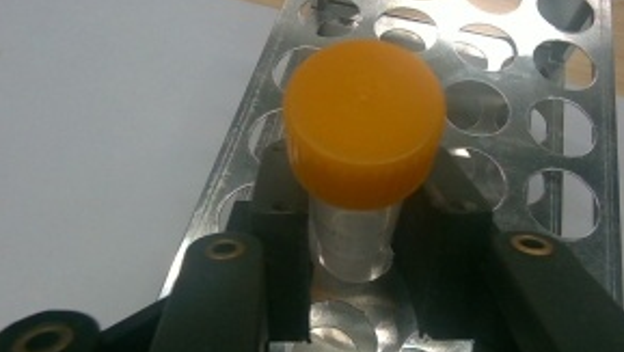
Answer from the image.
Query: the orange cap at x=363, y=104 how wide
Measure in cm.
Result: 1.7 cm
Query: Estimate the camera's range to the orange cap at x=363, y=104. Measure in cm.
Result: About 5.2 cm from the camera.
